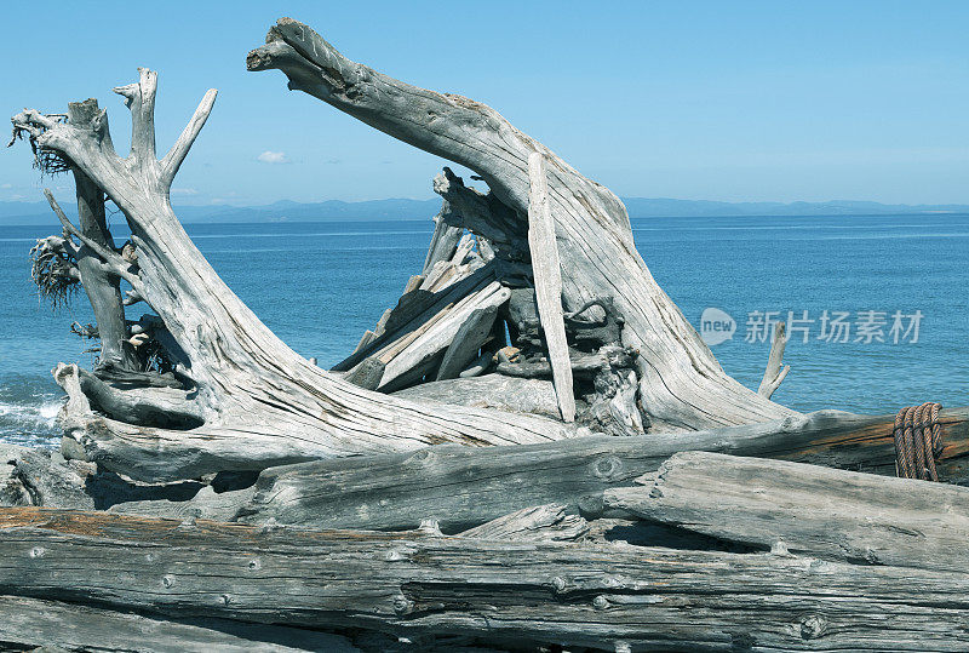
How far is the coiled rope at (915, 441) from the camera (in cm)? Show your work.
Edges: (926, 402), (927, 480)
Physical span: about 37.0 cm
Span in the image = sqrt((927 - 926)^2 + (480 - 402)^2) = 78 px
Focal length: about 870 px
Depth = focal length * physical span / span in the image = 870 * 37.0 / 78 = 412.7 cm
